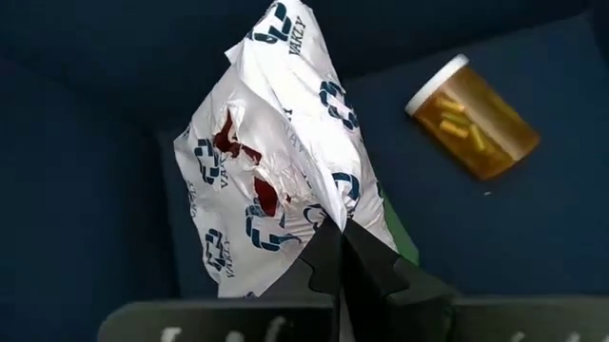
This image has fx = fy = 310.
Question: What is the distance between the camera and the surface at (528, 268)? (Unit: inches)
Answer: approx. 7.7 inches

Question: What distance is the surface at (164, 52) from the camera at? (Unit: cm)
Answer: approx. 17.8 centimeters

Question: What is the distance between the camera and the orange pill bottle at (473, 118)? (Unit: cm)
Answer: approx. 18.4 centimeters

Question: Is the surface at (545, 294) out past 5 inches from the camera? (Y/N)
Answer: Y

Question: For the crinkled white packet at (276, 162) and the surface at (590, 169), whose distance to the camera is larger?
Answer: the surface at (590, 169)

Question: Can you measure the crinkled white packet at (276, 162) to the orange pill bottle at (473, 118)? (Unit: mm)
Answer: approx. 134 millimeters

